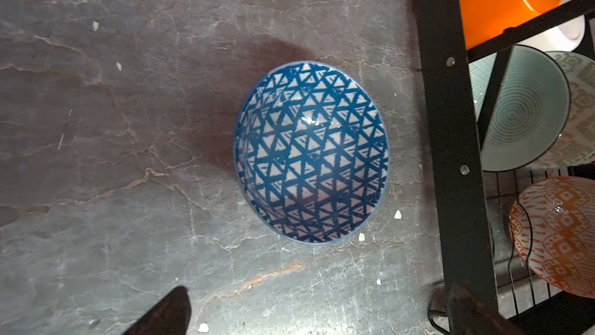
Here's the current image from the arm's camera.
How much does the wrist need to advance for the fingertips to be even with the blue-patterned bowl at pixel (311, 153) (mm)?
140 mm.
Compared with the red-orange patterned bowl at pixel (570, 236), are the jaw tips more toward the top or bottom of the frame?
Bottom.
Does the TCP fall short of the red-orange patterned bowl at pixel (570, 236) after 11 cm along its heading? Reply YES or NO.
YES.
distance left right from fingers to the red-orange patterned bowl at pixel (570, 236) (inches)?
12.1 in right.
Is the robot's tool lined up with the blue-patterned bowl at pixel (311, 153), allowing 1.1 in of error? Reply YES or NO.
YES.
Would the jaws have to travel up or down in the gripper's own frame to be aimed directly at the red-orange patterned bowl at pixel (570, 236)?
Down.
